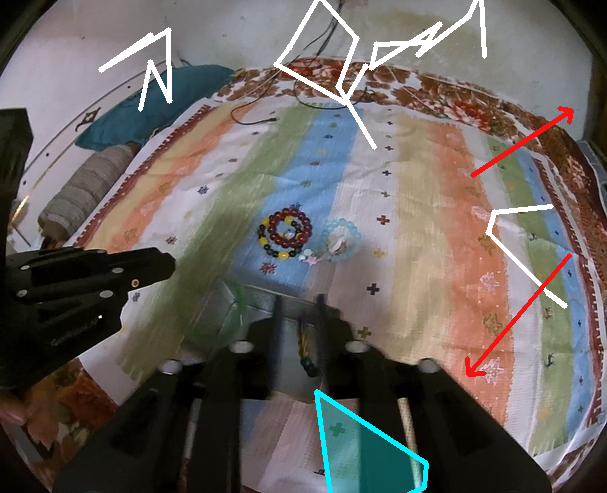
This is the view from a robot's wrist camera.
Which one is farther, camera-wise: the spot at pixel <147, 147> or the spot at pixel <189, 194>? the spot at pixel <147, 147>
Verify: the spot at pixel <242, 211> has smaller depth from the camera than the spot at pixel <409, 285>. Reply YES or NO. NO
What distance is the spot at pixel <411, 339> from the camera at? 23.7 cm
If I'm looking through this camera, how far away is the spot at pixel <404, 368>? 7.0 cm
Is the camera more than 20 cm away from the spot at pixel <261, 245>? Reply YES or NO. YES
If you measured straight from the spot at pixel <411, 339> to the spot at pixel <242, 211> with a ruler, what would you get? 31.6 cm
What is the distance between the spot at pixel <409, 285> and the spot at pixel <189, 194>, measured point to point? 41.4 cm
